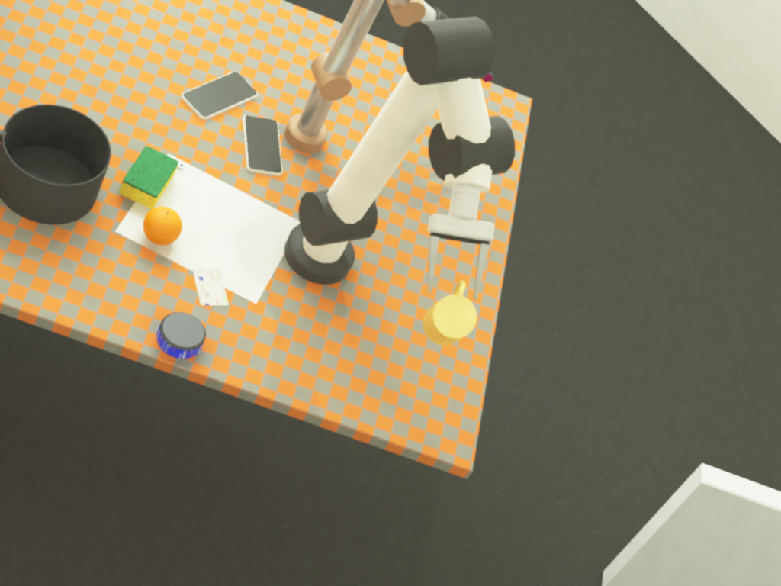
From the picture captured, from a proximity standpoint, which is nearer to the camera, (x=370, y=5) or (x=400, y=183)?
(x=370, y=5)

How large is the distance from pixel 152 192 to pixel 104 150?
120mm

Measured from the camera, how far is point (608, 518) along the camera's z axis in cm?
414.8

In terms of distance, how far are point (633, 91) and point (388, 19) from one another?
0.853 metres

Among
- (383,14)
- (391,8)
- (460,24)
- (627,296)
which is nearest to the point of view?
(460,24)

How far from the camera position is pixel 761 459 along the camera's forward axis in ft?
14.644

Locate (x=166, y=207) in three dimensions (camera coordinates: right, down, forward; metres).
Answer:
(-0.421, -0.161, 3.025)

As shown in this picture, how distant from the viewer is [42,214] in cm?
295.8

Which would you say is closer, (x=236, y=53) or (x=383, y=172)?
(x=383, y=172)

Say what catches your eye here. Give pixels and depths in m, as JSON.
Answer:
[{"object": "pot", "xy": [52, 159], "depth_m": 3.078}, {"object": "phone", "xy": [262, 146], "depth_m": 3.289}]

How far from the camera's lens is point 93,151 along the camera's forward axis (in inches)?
120.46

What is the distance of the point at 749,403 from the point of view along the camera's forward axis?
458.3cm

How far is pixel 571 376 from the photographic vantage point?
4409mm

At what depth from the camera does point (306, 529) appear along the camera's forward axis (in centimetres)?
381.2

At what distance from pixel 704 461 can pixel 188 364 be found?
1951 mm

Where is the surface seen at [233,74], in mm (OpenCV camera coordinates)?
(-330, -460, 3389)

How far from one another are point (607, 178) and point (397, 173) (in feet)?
5.626

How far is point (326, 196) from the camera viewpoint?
118.65 inches
